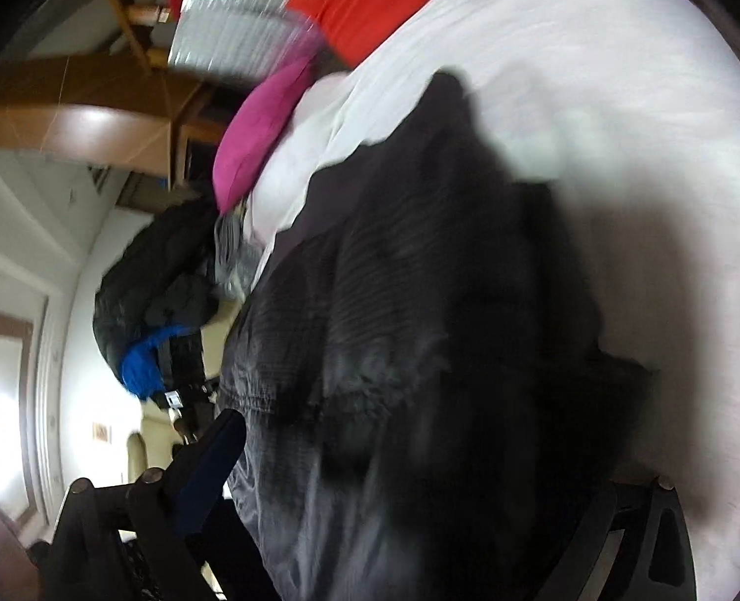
closer: the spot at pixel column 621, row 234 or the spot at pixel column 294, row 135 = spot at pixel column 621, row 234
viewer distance to the pink pillow seen at column 258, row 136 (m) = 0.523
depth of the spot at pixel column 188, row 438 (m) = 0.360
camera depth of the spot at pixel column 138, row 346 (m) = 0.761
the spot at pixel column 143, row 350 range from camera (m) = 0.766
the spot at pixel column 203, row 274 distance from lens (m) = 0.831
